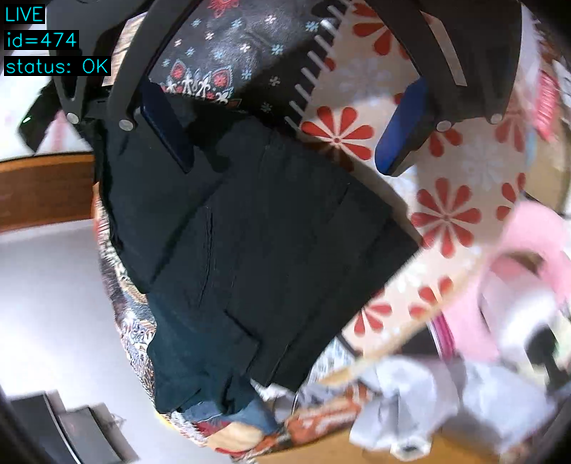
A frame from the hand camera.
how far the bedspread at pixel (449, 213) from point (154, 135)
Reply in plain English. The 3D distance between the bedspread at pixel (449, 213) and point (154, 135) comes to 5.5 inches.
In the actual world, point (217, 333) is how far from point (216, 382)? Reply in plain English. The Euclidean distance from point (217, 333) to point (216, 382) measures 5.0 inches.
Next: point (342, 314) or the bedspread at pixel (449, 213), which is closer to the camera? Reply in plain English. In the depth comparison of point (342, 314) and the bedspread at pixel (449, 213), the closer one is the bedspread at pixel (449, 213).
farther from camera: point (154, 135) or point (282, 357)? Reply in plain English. Of point (154, 135) and point (282, 357), the camera is farther from point (282, 357).
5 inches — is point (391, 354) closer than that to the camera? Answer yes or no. No
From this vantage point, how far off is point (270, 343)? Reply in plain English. Measured from the camera, point (270, 343) is 5.9 inches away.
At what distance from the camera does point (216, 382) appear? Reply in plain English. Looking through the camera, point (216, 382) is about 9.1 inches away.
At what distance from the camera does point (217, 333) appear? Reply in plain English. The distance from the camera to point (217, 333) comes out to 6.8 inches.
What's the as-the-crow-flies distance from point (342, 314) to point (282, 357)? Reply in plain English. The estimated distance from point (282, 357) to point (342, 314) is 2.4 inches.
